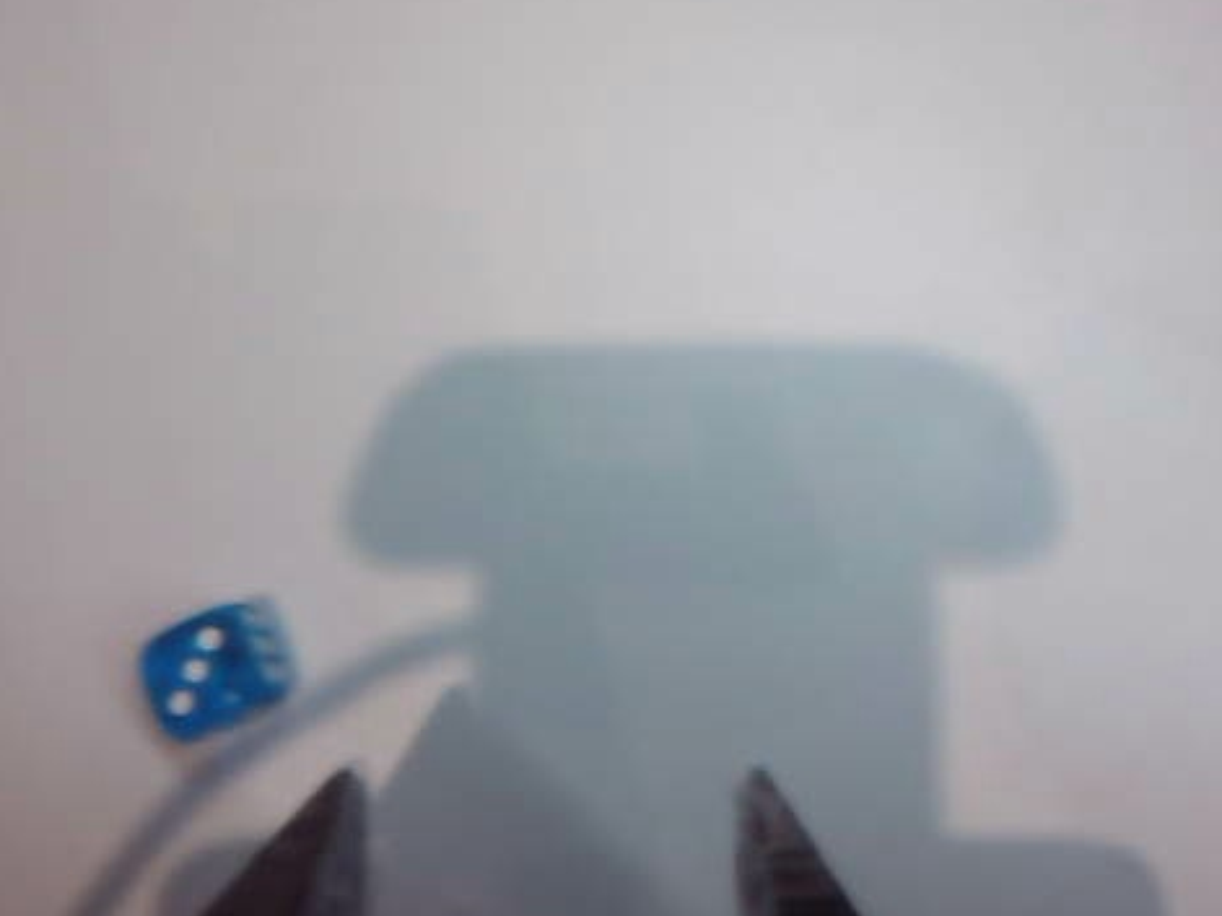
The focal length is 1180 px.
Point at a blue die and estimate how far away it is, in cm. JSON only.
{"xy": [219, 665], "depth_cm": 12.9}
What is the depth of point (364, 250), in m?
0.16
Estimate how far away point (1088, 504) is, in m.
0.14
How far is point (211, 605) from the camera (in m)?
0.14
